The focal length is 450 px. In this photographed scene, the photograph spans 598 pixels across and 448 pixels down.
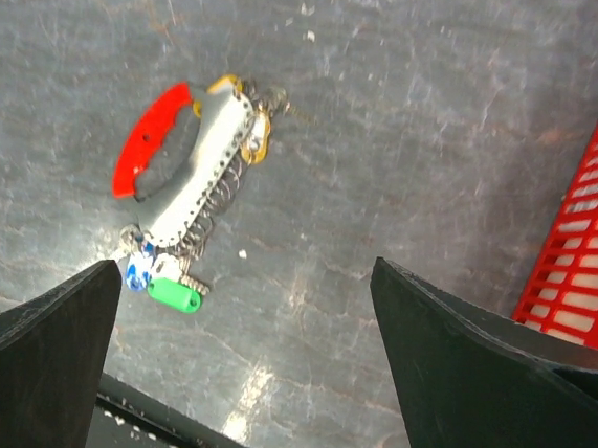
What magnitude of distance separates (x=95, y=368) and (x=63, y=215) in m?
0.30

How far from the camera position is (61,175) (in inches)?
15.01

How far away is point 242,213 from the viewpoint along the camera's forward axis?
396 mm

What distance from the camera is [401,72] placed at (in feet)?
1.34

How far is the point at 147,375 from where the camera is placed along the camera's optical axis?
0.39 metres

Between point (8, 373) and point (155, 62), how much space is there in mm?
365

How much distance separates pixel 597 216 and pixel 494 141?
10.3 centimetres

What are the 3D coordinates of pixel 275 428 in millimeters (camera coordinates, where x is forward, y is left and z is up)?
(397, 21, -180)

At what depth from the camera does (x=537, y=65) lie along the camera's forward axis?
1.382 ft

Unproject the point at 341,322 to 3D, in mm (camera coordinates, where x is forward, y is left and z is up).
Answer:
(403, -36, -87)

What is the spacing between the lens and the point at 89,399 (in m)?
0.12

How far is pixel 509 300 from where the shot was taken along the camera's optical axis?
0.42 metres

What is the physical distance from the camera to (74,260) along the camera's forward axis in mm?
382

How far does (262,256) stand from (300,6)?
226 millimetres

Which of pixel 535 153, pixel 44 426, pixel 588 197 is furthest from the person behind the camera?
pixel 535 153

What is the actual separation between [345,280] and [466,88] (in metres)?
0.20

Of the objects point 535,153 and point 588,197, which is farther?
point 535,153

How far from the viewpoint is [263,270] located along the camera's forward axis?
0.40 m

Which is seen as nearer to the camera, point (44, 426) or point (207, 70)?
point (44, 426)

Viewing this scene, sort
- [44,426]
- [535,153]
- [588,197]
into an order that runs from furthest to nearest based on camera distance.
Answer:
[535,153] → [588,197] → [44,426]

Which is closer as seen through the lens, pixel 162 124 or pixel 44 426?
pixel 44 426

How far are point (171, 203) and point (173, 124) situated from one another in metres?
0.07

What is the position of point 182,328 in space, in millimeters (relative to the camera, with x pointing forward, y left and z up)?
(390, 103, -92)
